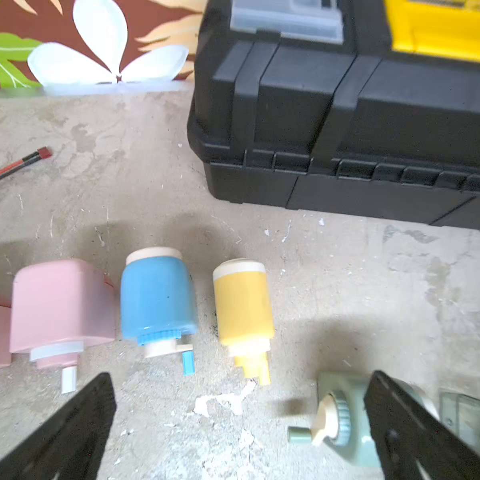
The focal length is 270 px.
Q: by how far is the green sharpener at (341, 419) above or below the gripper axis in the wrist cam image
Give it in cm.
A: 11.2 down
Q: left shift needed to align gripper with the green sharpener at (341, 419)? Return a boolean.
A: False
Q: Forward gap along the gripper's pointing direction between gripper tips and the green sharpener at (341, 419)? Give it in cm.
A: 5.6
